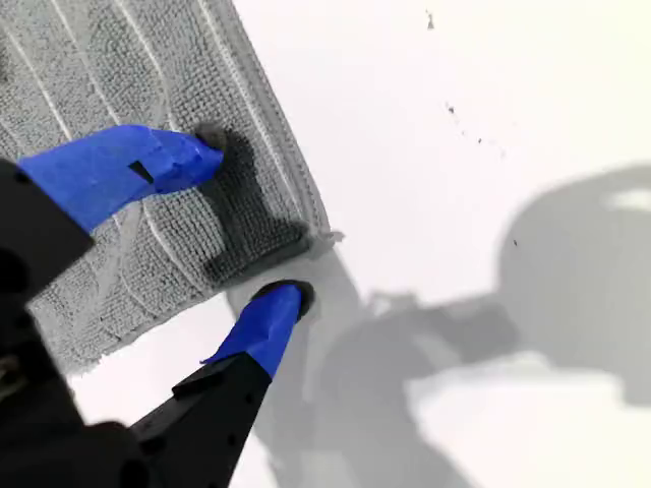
[request] Calculate the distance from point (624,282) to the towel near (101,82). Measure in mm.
[reply] 180 mm
[request] What's the spatial distance between point (511,296) and point (467,241), in mm?
[reply] 19 mm
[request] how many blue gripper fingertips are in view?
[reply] Two blue fingertips are in view.
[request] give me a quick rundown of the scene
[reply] A black gripper with blue-wrapped fingers reaches in from the left, near the edge of a grey striped cloth. The cloth lies on a white surface with a few small dark specks. Shadows fall across the lower right.
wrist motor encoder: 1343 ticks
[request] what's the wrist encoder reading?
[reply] 1343 ticks
